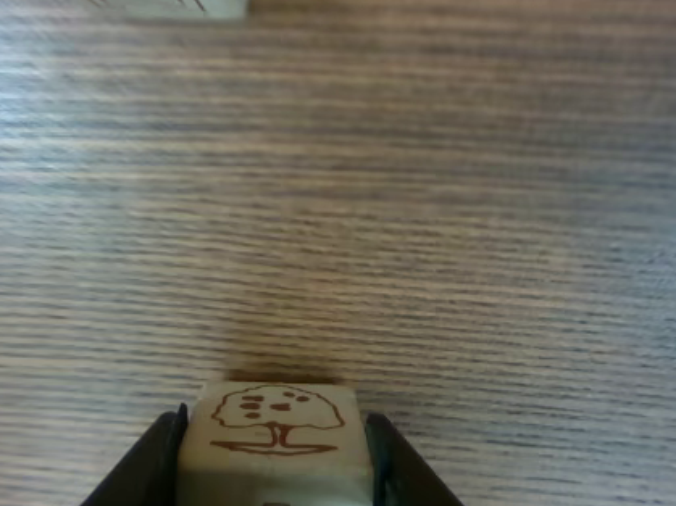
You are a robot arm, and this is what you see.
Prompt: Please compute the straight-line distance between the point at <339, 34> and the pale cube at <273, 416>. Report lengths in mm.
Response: 71

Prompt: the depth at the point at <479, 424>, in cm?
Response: 11.4

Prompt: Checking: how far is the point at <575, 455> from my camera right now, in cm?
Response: 11.7

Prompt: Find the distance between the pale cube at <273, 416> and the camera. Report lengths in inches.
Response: 3.6

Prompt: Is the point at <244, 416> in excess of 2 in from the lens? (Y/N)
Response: Y

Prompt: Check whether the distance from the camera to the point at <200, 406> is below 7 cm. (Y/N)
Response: N

